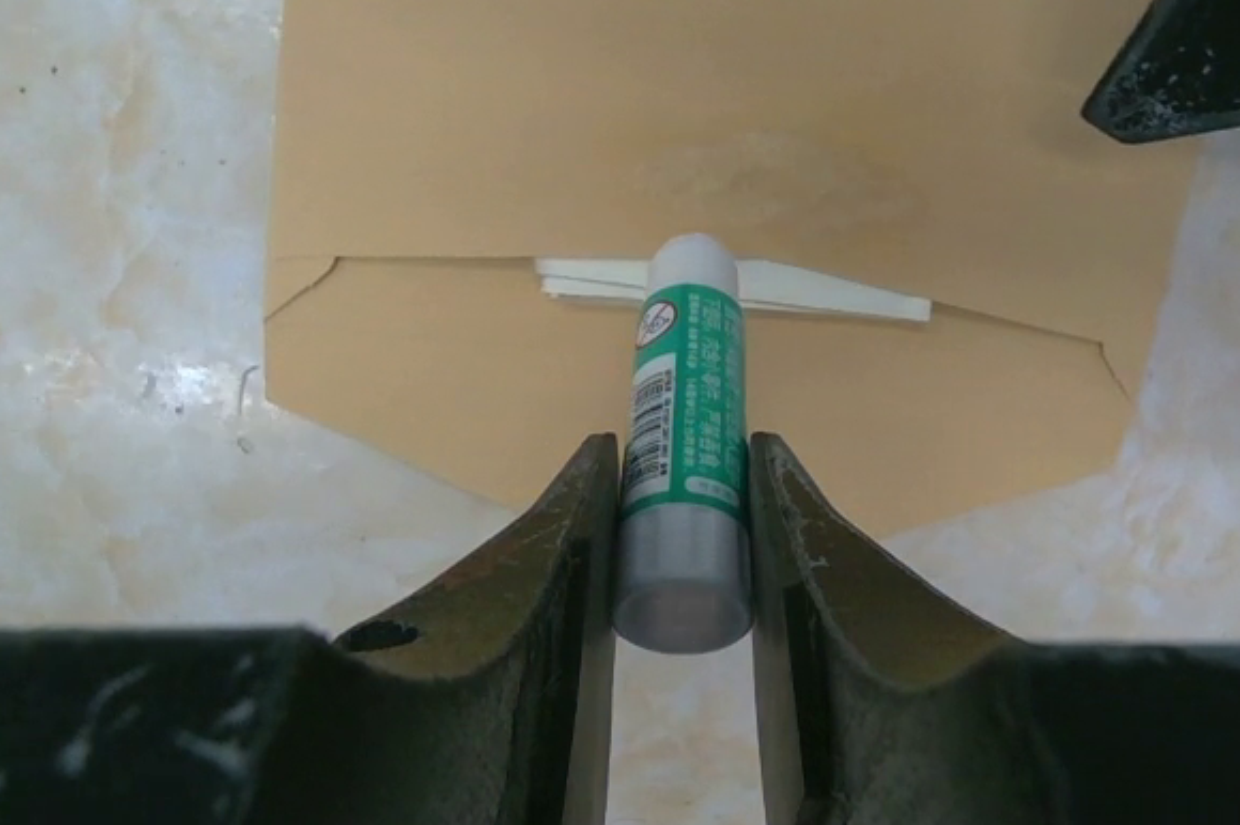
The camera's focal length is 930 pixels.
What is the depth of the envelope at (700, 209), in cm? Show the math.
True span ≈ 22.2 cm
Opposite edges: (276, 127), (1159, 298)
Span in pixels = √((1159 − 276)² + (298 − 127)²) = 899 px
Depth = focal length × true span / span in pixels = 930 × 22.2 / 899 = 23.0 cm
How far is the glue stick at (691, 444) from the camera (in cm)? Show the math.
True span ≈ 1.7 cm
Opposite edges: (629, 444), (745, 444)
Span in pixels = 745 − 629 = 116 px
Depth = focal length × true span / span in pixels = 930 × 1.7 / 116 = 13.6 cm
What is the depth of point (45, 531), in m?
0.210
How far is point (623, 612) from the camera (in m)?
0.124
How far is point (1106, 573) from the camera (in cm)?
26.2
